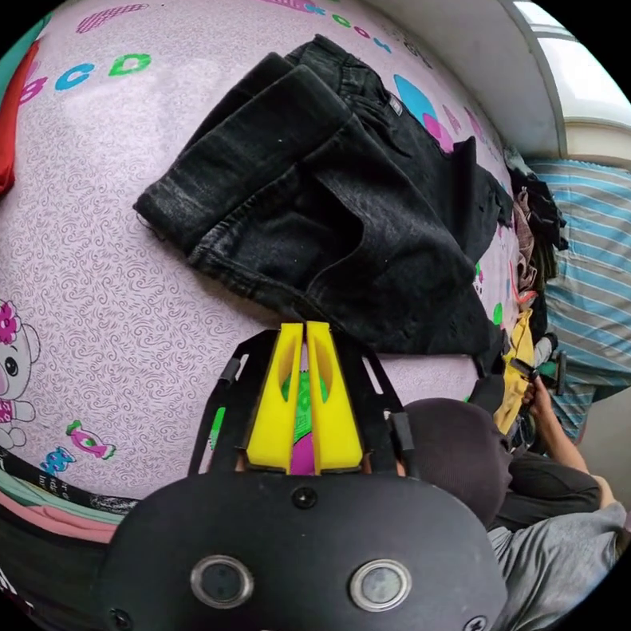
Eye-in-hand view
[request] Check: the point at (445, 266) nearer than 0.5 metres to camera?
[reply] yes
[request] If I'm looking through this camera, how far away is the point at (116, 262) (m)? Just the number.
[reply] 0.142
[request] What's the camera depth reading for the point at (230, 218) (m)? Just the number.
[reply] 0.165
[request] The point at (388, 240) is less than 0.1 metres from camera, true?
[reply] no
[request] depth of the point at (317, 291)
Use m. Just the number.
[reply] 0.214
